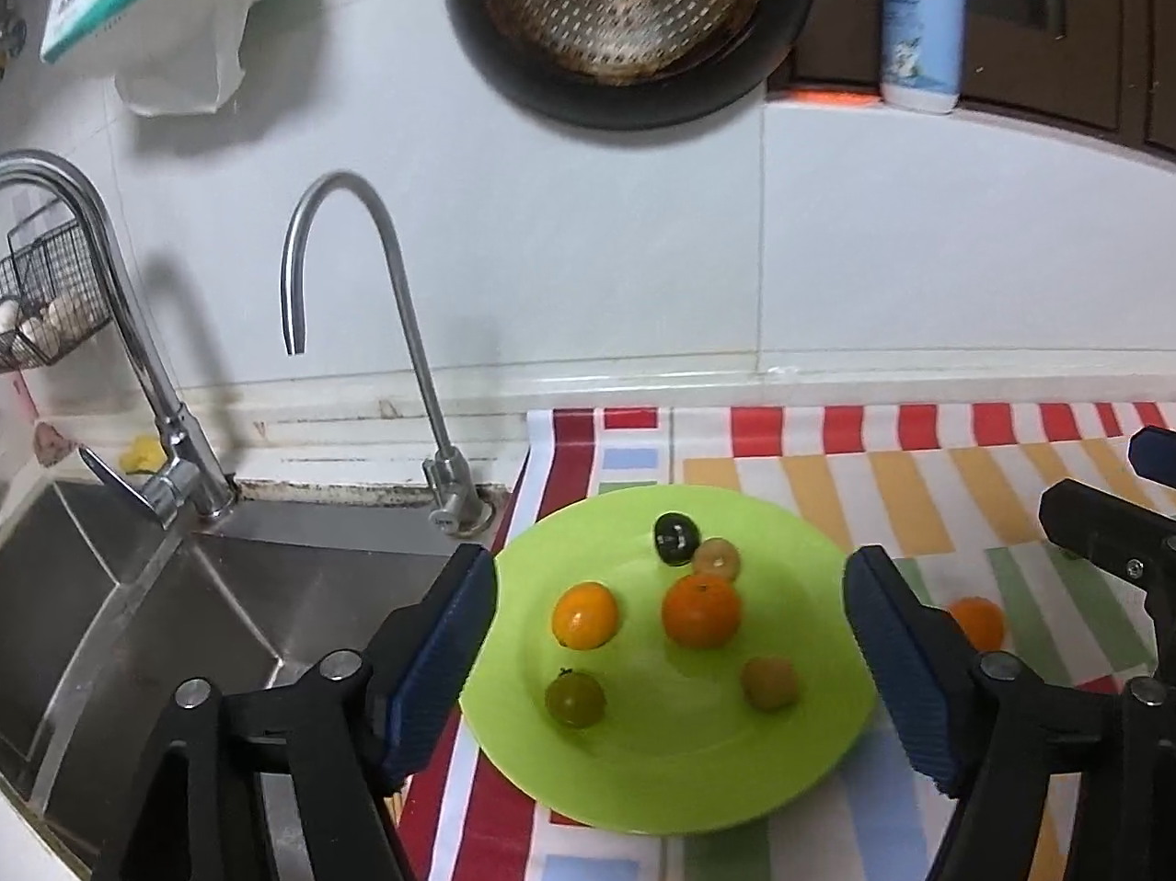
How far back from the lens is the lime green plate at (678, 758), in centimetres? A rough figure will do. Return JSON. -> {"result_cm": 22}
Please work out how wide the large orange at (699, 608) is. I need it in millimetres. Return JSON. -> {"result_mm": 40}
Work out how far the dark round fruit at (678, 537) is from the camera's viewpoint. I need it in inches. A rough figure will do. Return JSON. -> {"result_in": 12}
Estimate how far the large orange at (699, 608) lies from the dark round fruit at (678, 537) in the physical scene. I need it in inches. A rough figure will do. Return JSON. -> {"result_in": 2}
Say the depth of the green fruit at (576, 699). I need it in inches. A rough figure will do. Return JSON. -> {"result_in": 9}
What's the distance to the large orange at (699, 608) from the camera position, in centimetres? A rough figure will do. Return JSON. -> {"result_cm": 27}
